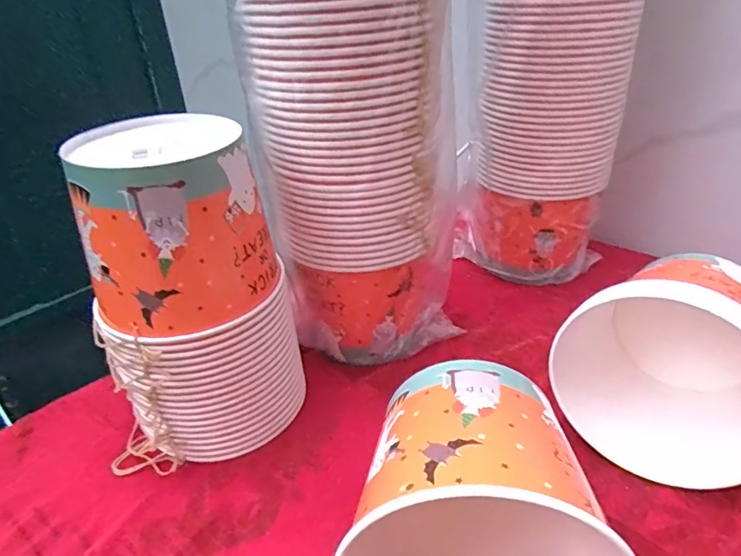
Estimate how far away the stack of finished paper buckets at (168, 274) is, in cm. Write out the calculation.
Endpoints: (156, 114), (214, 462)
True span ≈ 31.7 cm
Span in the image = √((214 - 156)² + (462 - 114)²) = 353 px
Focal length ≈ 500 px
Depth = focal length × true span / span in the image = 500 × 31.7 / 353 = 44.9 cm
